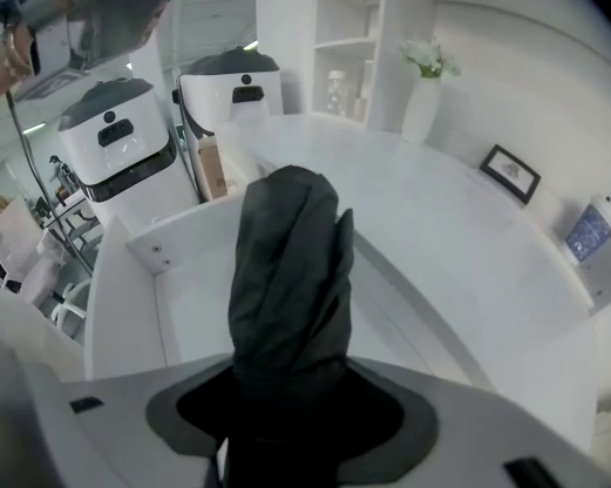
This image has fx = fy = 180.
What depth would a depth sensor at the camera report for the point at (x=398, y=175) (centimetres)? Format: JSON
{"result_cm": 23.0}
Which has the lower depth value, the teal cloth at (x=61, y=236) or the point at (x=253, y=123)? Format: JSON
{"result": null}
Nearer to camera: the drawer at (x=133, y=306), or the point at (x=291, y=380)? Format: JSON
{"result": "point at (x=291, y=380)"}
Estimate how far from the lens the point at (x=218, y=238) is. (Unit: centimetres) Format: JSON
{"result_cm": 27.8}
